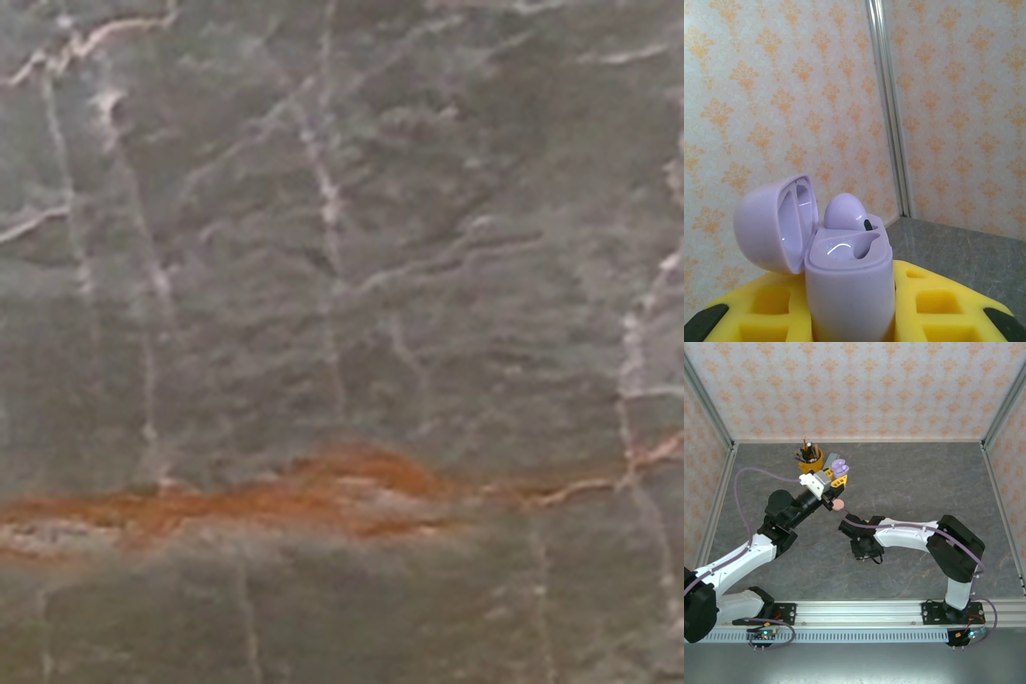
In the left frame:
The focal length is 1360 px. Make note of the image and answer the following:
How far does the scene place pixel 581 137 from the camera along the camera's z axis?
8.0 cm

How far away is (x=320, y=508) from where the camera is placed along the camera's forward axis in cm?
8.5

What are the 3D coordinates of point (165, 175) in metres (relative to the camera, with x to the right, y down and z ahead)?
(-0.010, -0.010, 0.079)

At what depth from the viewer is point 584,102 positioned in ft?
0.260

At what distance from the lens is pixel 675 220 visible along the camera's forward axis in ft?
0.266

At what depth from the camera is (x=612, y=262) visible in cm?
8.1

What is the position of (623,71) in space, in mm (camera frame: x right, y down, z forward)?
(16, -15, 79)

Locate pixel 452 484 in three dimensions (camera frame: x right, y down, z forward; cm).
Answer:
(0.7, 0.9, 8.4)

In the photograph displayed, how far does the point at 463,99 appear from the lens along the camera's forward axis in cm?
7.9

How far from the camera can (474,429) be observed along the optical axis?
3.29 inches

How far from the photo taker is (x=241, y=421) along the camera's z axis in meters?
0.083

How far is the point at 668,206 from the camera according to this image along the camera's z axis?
8.1 cm
